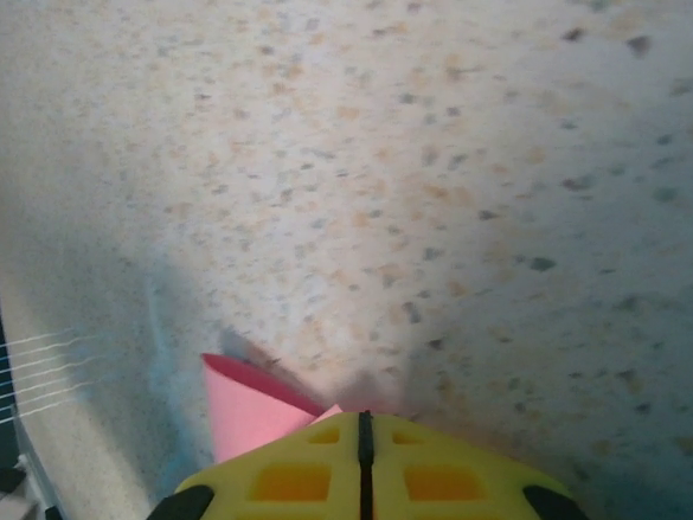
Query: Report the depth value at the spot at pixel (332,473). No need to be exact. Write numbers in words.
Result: seven centimetres
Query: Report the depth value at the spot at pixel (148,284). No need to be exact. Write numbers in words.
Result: nineteen centimetres
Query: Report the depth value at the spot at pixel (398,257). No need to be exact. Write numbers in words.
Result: nine centimetres
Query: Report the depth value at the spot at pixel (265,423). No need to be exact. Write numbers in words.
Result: thirteen centimetres
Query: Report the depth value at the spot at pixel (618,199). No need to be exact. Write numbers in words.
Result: six centimetres
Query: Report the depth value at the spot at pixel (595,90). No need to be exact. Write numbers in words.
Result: six centimetres
